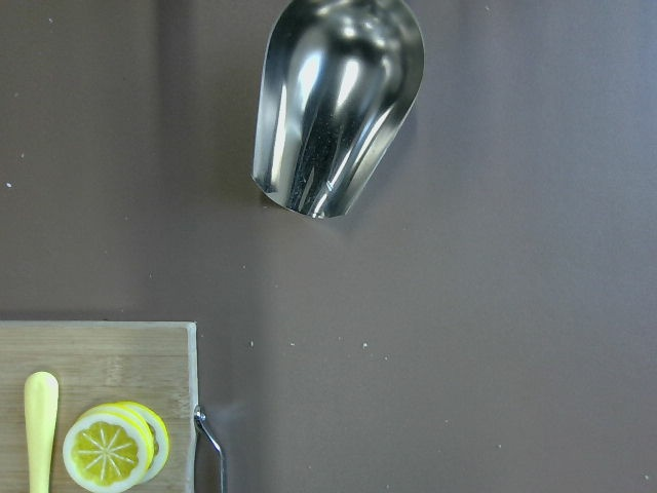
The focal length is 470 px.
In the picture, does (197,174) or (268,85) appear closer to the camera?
(268,85)

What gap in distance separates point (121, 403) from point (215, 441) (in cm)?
7.0

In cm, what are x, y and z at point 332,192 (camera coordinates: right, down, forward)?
(0.2, -3.5, 31.5)

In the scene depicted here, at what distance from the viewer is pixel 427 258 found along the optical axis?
337 millimetres

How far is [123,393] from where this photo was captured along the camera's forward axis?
32.9cm

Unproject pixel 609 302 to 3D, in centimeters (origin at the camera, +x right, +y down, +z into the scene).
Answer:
(19.8, 4.1, 33.6)

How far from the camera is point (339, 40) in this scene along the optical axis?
0.984ft

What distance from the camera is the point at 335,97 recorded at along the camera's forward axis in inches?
12.04

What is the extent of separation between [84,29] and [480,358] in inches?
14.33

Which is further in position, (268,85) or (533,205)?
(533,205)

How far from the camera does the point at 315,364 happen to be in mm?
342

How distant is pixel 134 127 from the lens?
335 millimetres

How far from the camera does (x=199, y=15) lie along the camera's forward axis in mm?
329

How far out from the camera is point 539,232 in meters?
0.334

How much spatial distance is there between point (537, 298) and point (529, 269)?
0.021 m

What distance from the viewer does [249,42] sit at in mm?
330

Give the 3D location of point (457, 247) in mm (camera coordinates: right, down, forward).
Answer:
(90, 1, 336)

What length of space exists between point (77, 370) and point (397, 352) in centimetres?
22.4

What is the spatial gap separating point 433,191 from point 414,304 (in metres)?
0.081

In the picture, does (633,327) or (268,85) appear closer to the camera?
(268,85)

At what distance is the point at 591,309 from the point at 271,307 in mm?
228
